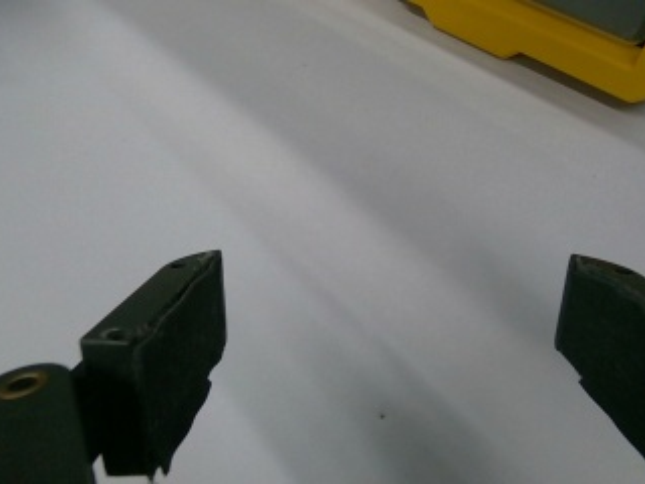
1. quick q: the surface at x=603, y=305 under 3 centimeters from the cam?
nope
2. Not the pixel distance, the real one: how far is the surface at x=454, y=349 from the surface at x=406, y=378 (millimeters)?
Roughly 19 millimeters.
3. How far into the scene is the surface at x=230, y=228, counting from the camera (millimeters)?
190 millimeters or so.
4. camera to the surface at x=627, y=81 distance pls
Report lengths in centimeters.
The depth is 18.1 centimeters.
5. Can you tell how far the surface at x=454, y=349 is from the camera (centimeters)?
It's 14.8 centimeters away.
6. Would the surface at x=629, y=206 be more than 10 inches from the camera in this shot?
nope
